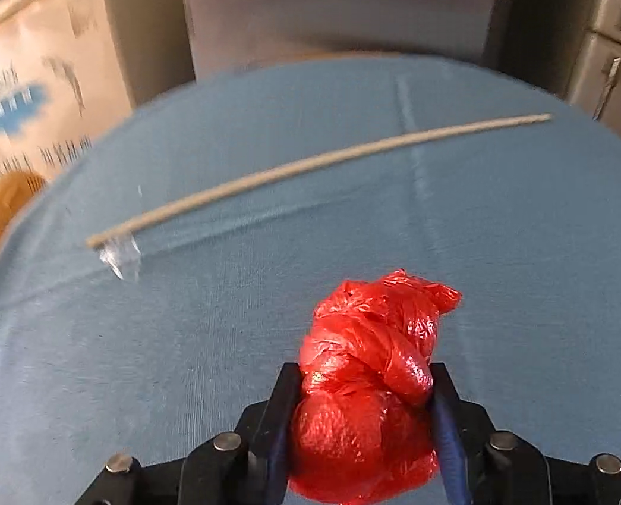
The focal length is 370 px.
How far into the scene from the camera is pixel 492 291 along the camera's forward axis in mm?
229

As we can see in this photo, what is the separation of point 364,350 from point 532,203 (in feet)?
0.91

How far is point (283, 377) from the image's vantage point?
10.2cm

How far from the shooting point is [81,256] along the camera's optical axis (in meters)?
0.28

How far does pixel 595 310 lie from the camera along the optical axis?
0.21 m

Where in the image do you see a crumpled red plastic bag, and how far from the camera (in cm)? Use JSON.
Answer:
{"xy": [365, 405], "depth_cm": 8.8}

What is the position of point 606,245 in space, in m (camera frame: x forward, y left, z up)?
(0.250, -0.265, 0.012)

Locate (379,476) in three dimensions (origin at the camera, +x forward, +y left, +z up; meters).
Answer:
(0.084, -0.017, -0.060)

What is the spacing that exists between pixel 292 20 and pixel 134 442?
67.1cm

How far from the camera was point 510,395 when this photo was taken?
0.18m

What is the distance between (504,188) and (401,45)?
429mm

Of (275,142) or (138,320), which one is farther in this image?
(275,142)

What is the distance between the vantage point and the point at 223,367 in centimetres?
20.7

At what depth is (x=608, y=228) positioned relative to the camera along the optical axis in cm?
26.4

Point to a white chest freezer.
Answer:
(15, 98)

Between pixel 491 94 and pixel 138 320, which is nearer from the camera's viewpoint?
pixel 138 320

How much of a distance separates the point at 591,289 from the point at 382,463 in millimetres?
245

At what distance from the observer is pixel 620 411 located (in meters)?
0.16

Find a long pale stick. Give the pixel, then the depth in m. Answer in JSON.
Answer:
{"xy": [312, 163], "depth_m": 0.329}

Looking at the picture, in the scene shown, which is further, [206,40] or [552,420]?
[206,40]

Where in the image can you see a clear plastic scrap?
(121,257)
